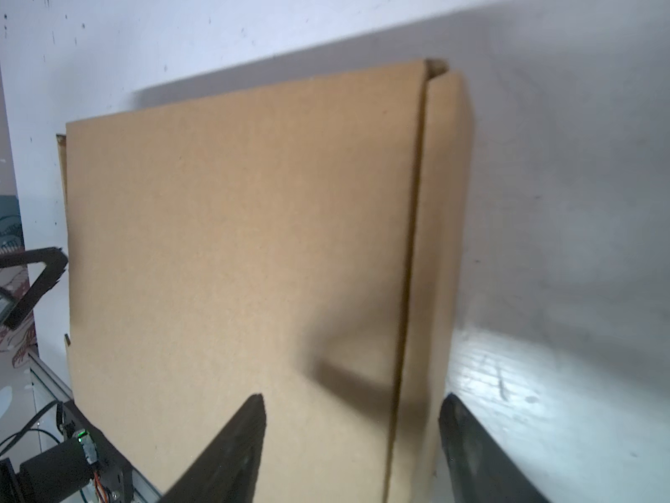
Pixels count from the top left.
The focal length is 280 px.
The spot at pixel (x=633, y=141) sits 8.6 centimeters from the camera.
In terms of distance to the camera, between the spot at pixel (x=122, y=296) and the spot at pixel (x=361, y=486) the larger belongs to the spot at pixel (x=122, y=296).
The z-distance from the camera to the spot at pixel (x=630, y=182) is 8.7 centimeters.
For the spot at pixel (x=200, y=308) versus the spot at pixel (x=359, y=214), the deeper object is the spot at pixel (x=200, y=308).
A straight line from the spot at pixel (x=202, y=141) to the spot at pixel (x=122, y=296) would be 12.1 centimeters long.
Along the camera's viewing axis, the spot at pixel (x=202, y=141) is 13.0 centimeters out.
